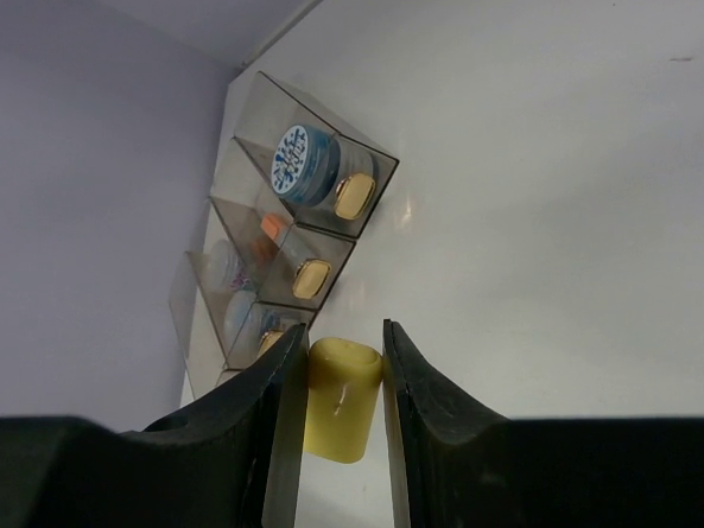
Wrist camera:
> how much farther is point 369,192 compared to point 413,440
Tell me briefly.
Roughly 31.4 centimetres.
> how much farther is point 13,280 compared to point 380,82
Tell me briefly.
Roughly 16.2 centimetres.
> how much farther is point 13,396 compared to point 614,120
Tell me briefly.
Roughly 33.7 centimetres.
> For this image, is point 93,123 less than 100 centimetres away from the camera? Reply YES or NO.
YES
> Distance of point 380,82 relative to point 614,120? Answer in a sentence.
My estimate is 23.6 centimetres.
